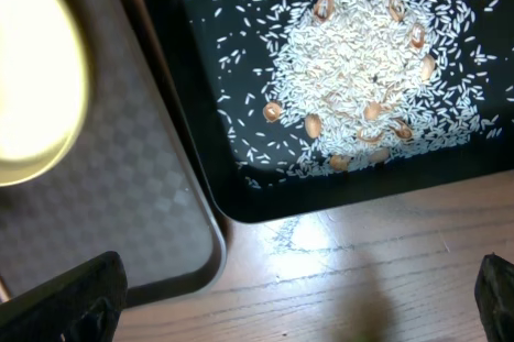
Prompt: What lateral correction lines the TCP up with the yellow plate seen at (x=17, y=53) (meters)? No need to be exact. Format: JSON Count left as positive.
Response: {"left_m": 0.21}

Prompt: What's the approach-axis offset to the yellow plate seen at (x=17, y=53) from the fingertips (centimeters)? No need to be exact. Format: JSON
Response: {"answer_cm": 20}

